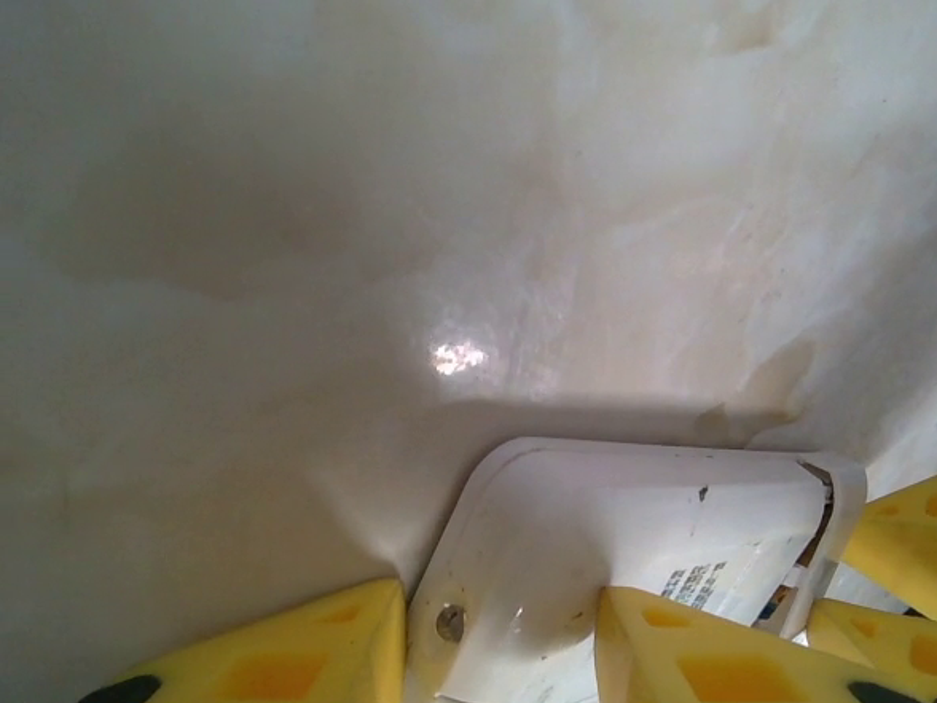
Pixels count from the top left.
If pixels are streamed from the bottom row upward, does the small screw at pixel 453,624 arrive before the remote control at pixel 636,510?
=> yes
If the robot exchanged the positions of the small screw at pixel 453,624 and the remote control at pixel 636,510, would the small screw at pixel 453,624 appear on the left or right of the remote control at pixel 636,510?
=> right
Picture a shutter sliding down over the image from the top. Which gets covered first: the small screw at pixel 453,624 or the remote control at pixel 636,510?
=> the remote control
